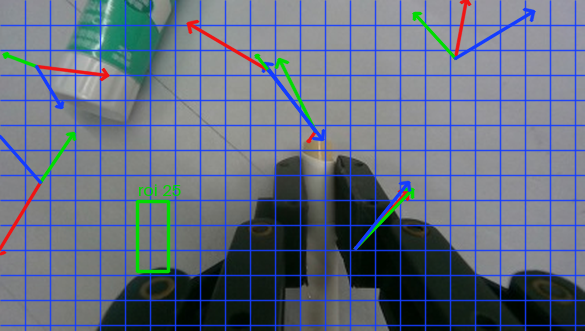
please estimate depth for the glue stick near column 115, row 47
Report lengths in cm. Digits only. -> 10.0
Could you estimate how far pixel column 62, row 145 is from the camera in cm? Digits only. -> 11.6
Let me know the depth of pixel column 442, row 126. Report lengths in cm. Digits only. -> 12.3
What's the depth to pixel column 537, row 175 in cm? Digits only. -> 12.1
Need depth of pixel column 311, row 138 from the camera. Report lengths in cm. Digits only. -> 12.0
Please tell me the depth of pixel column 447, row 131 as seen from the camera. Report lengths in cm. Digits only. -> 12.3
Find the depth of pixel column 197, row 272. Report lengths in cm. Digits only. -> 11.0
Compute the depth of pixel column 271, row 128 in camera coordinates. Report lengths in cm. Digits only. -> 12.0
